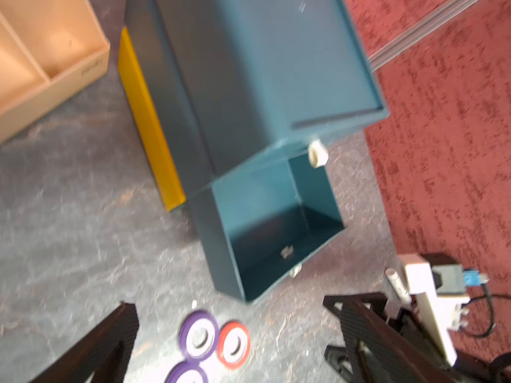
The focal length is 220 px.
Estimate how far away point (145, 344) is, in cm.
25.2
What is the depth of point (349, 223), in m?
0.547
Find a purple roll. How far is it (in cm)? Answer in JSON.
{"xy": [200, 322], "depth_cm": 28.6}
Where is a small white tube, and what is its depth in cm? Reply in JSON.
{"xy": [392, 274], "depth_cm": 57.4}
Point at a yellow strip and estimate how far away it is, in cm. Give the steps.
Pixel: (132, 77)
Endpoints: (120, 45), (176, 206)
Apparent size = sqrt((176 - 120)**2 + (206 - 45)**2) = 170 px
True size ~ 19.7 cm
Depth = focal length * true size / apparent size = 220 * 19.7 / 170 = 25.5 cm
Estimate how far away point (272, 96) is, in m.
0.124
